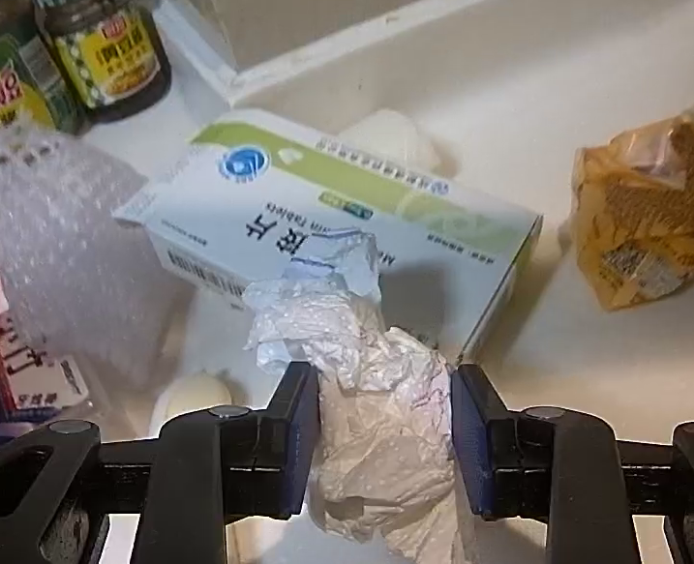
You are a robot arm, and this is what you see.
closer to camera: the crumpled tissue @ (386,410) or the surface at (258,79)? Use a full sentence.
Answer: Checking the crumpled tissue @ (386,410) against the surface at (258,79), the one with less depth is the crumpled tissue @ (386,410).
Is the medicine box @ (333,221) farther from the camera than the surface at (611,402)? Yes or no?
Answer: yes
